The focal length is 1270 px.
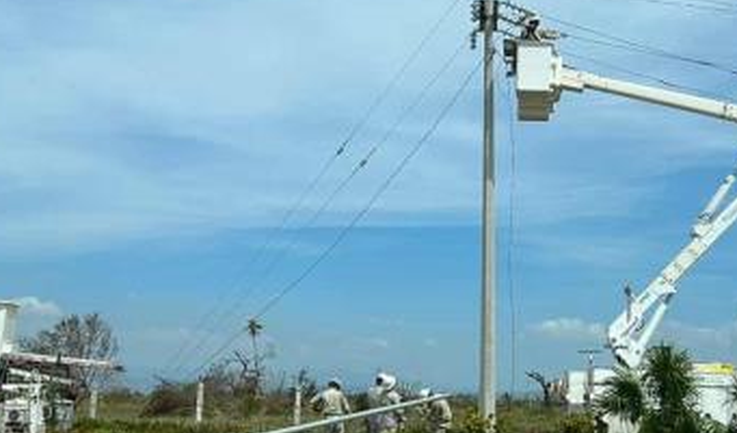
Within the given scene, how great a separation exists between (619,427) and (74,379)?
880cm

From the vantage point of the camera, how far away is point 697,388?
19926mm

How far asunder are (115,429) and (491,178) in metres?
7.86

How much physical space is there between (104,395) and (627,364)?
1047 inches

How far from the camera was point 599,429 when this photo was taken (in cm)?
2077

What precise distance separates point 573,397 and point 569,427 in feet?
20.9

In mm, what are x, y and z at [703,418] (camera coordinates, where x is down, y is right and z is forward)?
(3120, 5152, 19171)

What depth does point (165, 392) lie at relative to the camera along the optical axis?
4071 cm

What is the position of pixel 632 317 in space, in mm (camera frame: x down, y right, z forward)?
(1989, 5195, 24670)

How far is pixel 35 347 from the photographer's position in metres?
37.5

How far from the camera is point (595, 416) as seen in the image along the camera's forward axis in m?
21.1

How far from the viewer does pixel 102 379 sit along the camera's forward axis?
31.6 metres

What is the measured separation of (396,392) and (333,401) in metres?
1.21

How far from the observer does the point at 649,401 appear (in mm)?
19458

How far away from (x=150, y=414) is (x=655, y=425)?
72.6 ft

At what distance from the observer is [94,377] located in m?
26.9

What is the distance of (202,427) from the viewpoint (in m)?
26.6

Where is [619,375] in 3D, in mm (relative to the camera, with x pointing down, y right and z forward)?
(2553, 4017, 20090)
